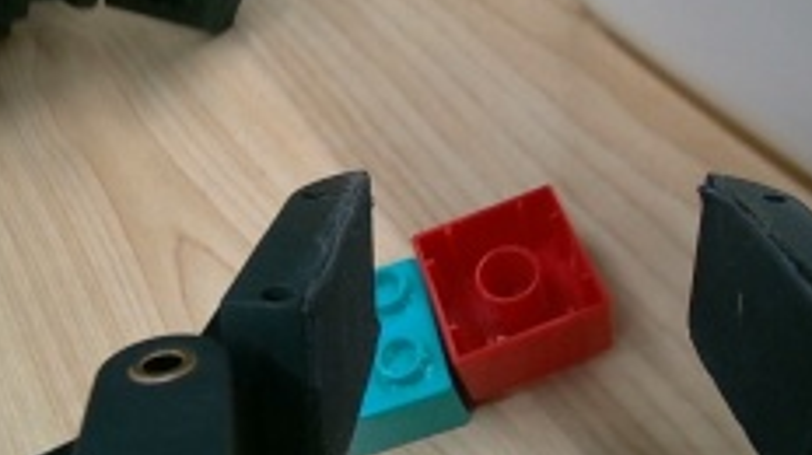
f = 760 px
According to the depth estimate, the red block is 14.6 centimeters from the camera.
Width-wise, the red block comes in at 3.1 centimeters.
